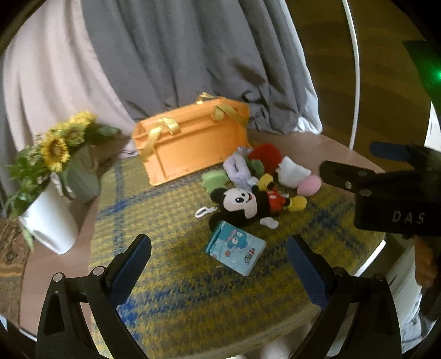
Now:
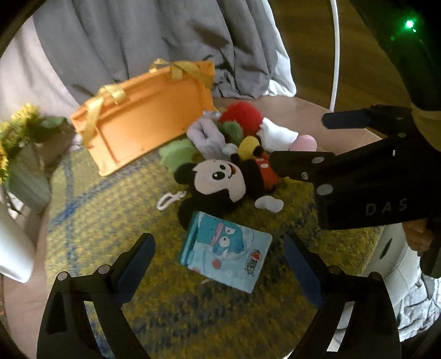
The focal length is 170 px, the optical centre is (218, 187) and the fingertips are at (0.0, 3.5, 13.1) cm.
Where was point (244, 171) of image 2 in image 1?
[258, 199]
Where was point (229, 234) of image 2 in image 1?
[238, 236]
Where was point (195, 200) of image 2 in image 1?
[221, 213]
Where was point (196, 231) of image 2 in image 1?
[219, 232]
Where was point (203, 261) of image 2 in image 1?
[220, 251]
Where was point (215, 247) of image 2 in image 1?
[228, 243]
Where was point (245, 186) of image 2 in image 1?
[256, 209]
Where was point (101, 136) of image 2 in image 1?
[156, 155]
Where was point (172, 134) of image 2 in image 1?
[212, 161]
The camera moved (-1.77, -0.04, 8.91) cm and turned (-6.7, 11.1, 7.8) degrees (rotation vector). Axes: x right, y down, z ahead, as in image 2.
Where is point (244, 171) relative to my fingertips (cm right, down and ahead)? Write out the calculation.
Match in image 1: (258, 199)
Lens distortion: small
Without the rotation = (258, 199) rotated by (6.7, -11.1, -7.8) degrees = (224, 176)
Shift in x = 224 - 244 = -20 px
Pixels from centre = 224 - 218 = 6 px
Depth = (focal length × move right - pixels from centre × move ahead) / shift = (170 × (-1.77) - 6 × 8.91) / (-20) = (-300.9 - 53.46) / (-20) = -354.36 / (-20) = 17.7 cm
Right of the camera = (x - centre x) × depth / focal length = (244 - 218) × 17.7 / 170 = 2.7 cm
Down from the camera = (y - centre y) × depth / focal length = (171 - 187) × 17.7 / 170 = -1.7 cm
Offset = (right, down, depth) - fingertips = (2.7, -1.7, 17.7) - (0.0, 3.5, 13.1) = (2.7, -5.2, 4.6) cm
Is that point where the fingertips would close? no
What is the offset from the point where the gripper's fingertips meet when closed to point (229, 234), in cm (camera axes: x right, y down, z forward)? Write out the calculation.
Match in image 1: (238, 236)
Lens distortion: small
Without the rotation = (238, 236) rotated by (6.7, -11.1, -7.8) degrees = (210, 214)
Shift in y = 214 - 234 = -20 px
Pixels from centre = 214 - 187 = 27 px
Depth = (focal length × move down - pixels from centre × move ahead) / shift = (170 × (-0.04) - 27 × 8.91) / (-20) = (-6.8 - 240.57) / (-20) = -247.37 / (-20) = 12.4 cm
Right of the camera = (x - centre x) × depth / focal length = (229 - 218) × 12.4 / 170 = 0.8 cm
Down from the camera = (y - centre y) × depth / focal length = (234 - 187) × 12.4 / 170 = 3.4 cm
Offset = (right, down, depth) - fingertips = (0.8, 3.4, 12.4) - (0.0, 3.5, 13.1) = (0.8, -0.1, -0.7) cm
Is that point where the fingertips would close? yes
